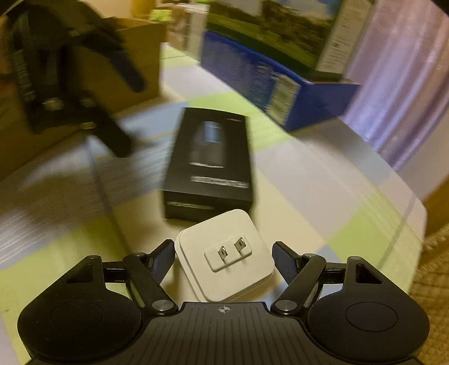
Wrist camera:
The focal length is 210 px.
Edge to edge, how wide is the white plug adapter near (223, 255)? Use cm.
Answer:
5.2 centimeters
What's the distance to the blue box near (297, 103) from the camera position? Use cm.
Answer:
26.7 centimeters
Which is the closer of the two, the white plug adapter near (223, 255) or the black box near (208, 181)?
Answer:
the white plug adapter
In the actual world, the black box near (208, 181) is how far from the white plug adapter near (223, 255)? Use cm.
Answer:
6.6 centimeters
